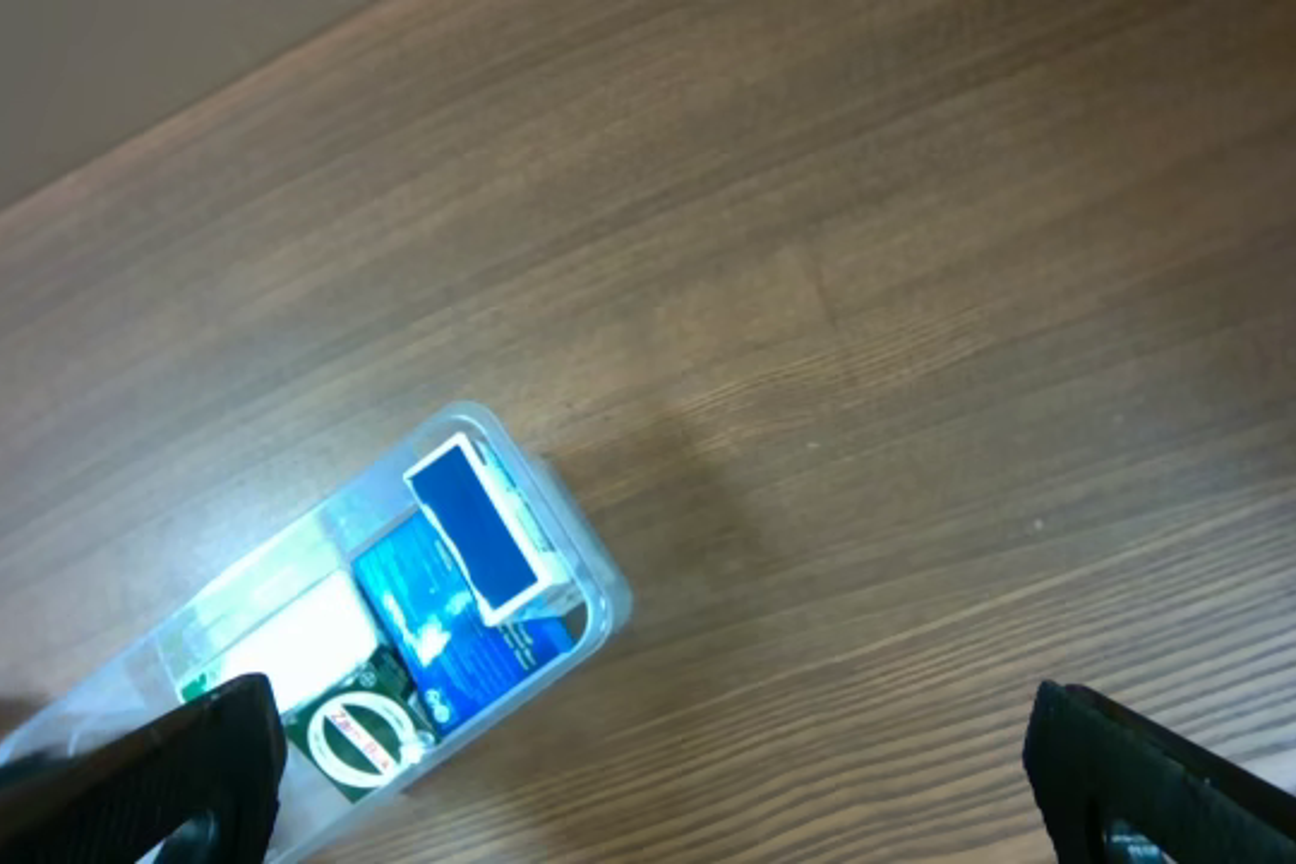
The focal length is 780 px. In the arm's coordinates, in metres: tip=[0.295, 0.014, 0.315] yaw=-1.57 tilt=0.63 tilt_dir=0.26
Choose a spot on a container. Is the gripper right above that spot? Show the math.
Container: at (274, 622)
Where the gripper would land: (791, 601)
Offset right in the image ≈ -0.289 m
Offset up in the image ≈ -0.016 m
Image right, in the arm's axes = (cos(yaw), sin(yaw)) = (cos(-1.57), sin(-1.57)) = (0.001, -1.000)
Image up, in the arm's axes = (-sin(yaw), cos(yaw)) = (1.000, 0.001)
Move = offset right · image right + offset up · image up = -0.289 · (0.001, -1.000) + (-0.016) · (1.000, 0.001) = (-0.016, 0.289) m
New position = tip + move = (0.295, 0.014) + (-0.016, 0.289) = (0.279, 0.303) m
Length of the move = √((-0.016)² + 0.289²) = 0.289 m
Lined up (within 0.02 m)? 0.289 ≥ 0.02, so no
